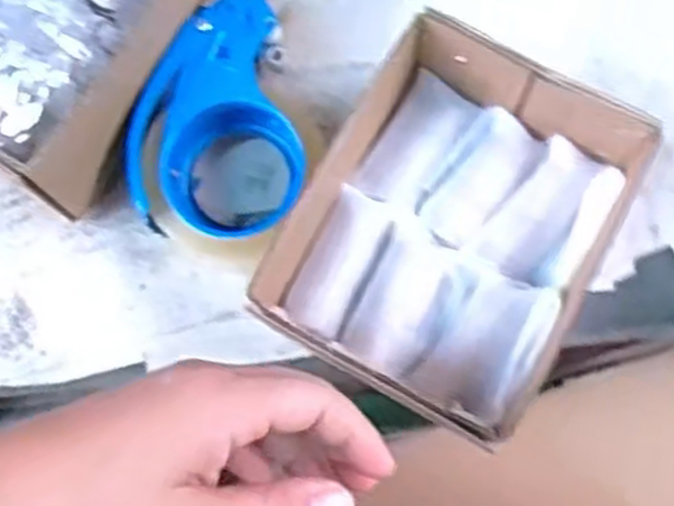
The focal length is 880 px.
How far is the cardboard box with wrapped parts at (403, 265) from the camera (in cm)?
48.8
